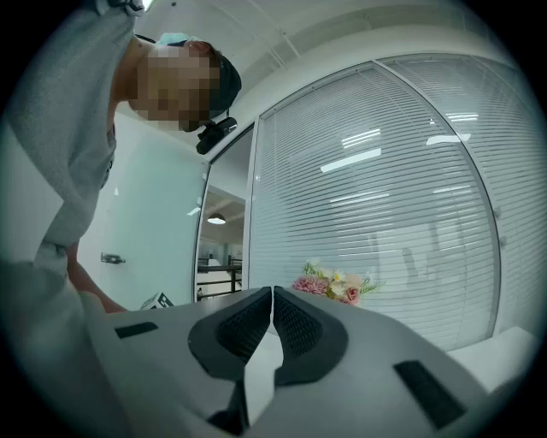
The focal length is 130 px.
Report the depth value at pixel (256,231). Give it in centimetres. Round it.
71
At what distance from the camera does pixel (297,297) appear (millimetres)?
88
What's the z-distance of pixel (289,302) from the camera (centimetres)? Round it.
8
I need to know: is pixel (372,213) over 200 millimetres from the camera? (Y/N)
Y
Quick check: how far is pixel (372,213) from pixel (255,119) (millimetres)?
1249
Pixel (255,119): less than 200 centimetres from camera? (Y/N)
Y
